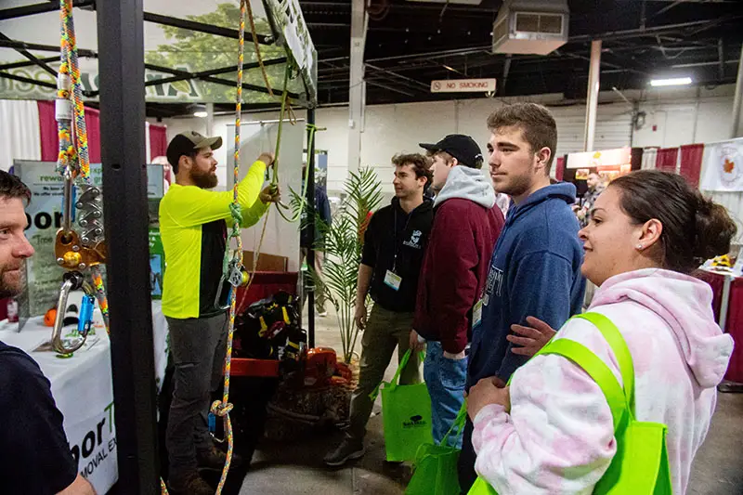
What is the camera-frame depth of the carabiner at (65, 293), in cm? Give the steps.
Edge pixels: (78, 272), (62, 355)
Physical size across the view ≈ 16.0 cm
Apparent size = √((78 − 62)² + (355 − 272)²) = 85 px
Focal length ≈ 450 px
Distance from the camera = focal length × physical size / apparent size = 450 × 16.0 / 85 = 84.7 cm
